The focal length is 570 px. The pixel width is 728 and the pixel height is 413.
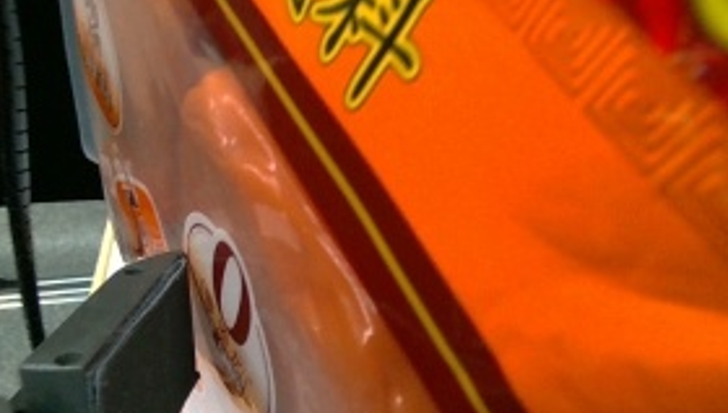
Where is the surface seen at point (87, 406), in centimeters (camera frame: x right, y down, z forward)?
(-3.6, 2.6, 6.9)

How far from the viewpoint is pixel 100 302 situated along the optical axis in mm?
88

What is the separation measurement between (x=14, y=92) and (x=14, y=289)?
4.084 feet

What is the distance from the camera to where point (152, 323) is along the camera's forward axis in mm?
87

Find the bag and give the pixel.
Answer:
(521, 229)

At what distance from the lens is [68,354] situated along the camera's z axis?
7.2cm

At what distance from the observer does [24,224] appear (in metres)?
0.262

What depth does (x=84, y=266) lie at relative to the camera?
1360mm

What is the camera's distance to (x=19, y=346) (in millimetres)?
1126

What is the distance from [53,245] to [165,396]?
1544 mm

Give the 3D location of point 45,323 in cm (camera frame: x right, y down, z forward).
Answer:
(-70.2, 25.7, 119.4)

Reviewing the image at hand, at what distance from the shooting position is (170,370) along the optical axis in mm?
94

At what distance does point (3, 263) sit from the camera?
135.1 centimetres
